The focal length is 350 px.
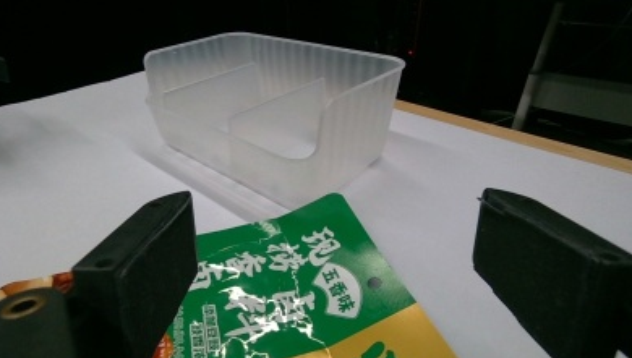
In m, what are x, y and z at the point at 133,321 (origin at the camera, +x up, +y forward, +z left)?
(-0.026, 0.063, 0.034)

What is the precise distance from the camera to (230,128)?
0.287m

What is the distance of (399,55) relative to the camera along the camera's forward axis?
6.961 ft

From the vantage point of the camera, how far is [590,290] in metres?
0.063

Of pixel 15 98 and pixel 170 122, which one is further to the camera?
pixel 15 98

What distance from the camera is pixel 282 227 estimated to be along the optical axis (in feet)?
0.811

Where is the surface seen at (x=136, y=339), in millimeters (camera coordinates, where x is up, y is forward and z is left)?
(-30, 65, 34)

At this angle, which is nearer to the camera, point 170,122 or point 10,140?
point 170,122

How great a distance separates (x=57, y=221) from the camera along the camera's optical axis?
0.276 metres

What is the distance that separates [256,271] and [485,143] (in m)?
0.285

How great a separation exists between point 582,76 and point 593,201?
146.5 centimetres

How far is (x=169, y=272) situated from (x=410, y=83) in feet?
7.586

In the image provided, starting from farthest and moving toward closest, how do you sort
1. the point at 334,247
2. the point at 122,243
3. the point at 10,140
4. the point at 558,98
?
the point at 558,98, the point at 10,140, the point at 334,247, the point at 122,243

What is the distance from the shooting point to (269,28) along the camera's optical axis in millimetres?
1586

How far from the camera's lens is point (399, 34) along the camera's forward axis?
6.661ft

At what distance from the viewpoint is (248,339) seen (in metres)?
0.180

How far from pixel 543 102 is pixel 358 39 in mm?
861

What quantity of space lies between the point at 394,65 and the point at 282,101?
10.4 centimetres

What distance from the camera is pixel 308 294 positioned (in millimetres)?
203

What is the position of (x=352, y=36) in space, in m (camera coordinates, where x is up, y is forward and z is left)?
(0.702, 1.743, -0.178)

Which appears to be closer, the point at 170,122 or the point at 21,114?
the point at 170,122

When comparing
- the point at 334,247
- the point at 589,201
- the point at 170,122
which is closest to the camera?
the point at 334,247

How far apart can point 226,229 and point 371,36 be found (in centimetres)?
165.3
